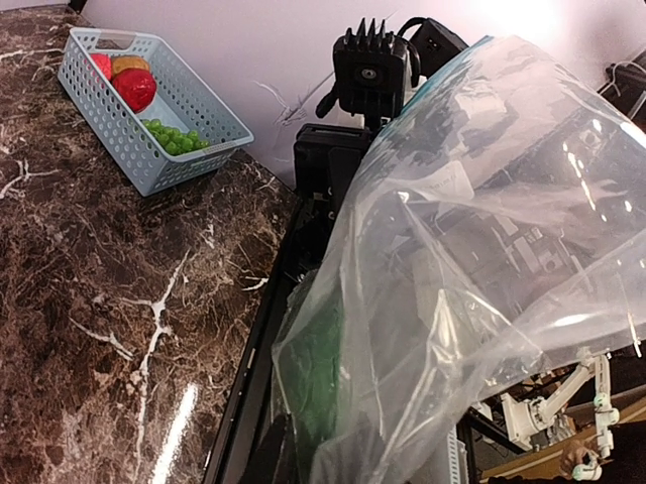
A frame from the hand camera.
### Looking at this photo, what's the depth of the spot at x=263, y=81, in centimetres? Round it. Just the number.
66

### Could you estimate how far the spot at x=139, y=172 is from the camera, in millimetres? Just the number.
388

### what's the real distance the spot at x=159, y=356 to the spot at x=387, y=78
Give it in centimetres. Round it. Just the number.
31

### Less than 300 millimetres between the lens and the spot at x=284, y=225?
No.

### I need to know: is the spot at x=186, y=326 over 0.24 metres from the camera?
Yes.

